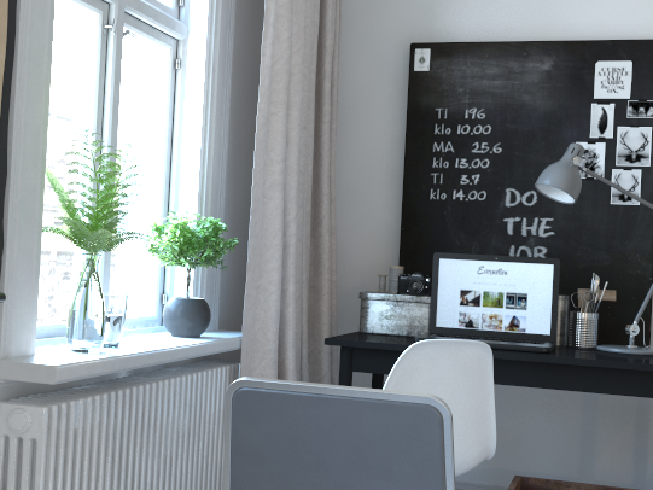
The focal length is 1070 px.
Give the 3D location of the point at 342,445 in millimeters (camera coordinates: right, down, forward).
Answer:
(28, 365, 1952)

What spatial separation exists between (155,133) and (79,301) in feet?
3.30

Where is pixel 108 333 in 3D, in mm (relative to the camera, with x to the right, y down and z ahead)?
(-594, 242, 2880)

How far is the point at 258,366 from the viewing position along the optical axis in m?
3.65

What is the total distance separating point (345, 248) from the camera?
4417 millimetres

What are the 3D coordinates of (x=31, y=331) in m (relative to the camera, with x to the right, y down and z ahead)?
(-0.72, 0.21, 2.57)

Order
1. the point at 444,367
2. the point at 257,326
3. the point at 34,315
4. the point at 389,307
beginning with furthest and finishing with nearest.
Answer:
the point at 389,307 → the point at 257,326 → the point at 444,367 → the point at 34,315

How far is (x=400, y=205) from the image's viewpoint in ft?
14.3

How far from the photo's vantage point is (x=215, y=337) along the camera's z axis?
11.4ft

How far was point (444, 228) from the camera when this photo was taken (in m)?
4.26

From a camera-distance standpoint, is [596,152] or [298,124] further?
[596,152]

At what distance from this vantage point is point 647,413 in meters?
4.10

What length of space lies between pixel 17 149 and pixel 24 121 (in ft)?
0.24

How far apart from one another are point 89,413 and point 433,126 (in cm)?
213

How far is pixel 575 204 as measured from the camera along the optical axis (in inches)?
163

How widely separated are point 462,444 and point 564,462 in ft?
4.08

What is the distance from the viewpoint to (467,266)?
3.90m

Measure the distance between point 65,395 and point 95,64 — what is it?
1015 mm

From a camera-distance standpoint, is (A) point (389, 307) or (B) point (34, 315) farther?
(A) point (389, 307)

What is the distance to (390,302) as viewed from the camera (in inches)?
157

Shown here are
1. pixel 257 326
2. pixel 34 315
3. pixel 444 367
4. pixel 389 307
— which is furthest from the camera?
pixel 389 307

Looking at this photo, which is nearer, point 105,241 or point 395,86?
point 105,241

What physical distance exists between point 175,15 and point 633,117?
5.73ft
